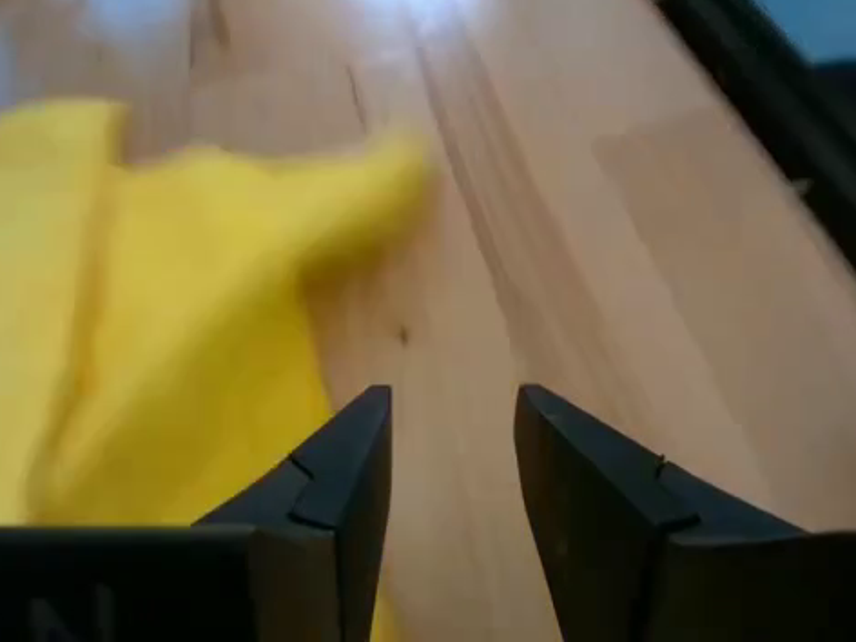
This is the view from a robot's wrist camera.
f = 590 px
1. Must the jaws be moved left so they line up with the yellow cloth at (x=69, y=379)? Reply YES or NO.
YES
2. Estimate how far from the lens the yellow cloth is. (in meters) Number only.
0.171
